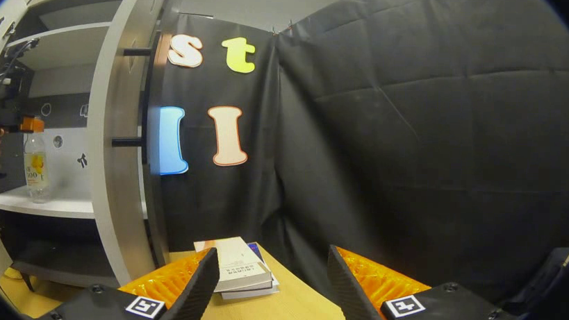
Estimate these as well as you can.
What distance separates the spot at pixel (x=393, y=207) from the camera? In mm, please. 713 mm
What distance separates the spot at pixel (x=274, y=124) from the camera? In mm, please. 1208 mm
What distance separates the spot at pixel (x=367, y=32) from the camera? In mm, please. 735 mm
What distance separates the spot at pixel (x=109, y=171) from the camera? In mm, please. 147 mm
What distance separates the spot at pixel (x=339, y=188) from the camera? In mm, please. 903 mm
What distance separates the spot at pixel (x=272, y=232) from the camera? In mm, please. 1150 mm
